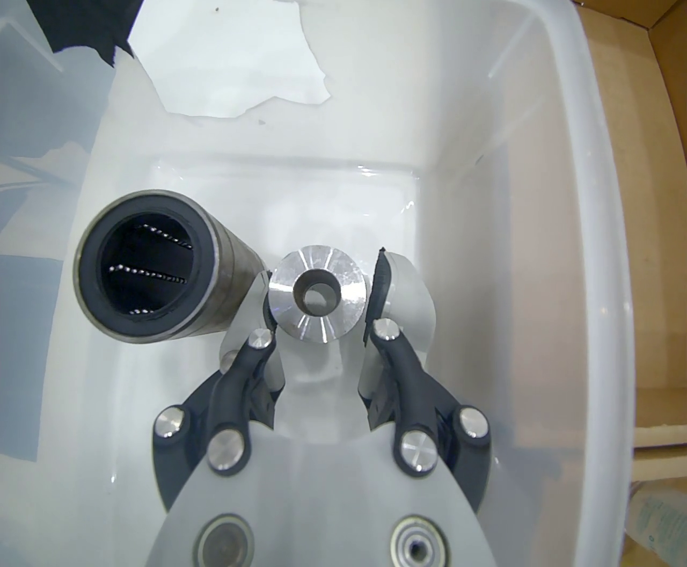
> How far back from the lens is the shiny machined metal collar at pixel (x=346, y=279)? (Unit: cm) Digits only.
10.2
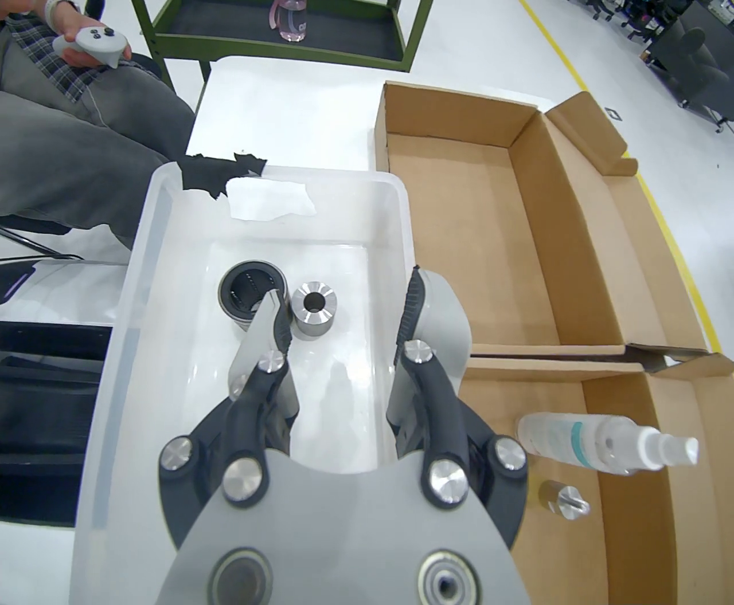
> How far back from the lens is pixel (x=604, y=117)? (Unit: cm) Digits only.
34.5
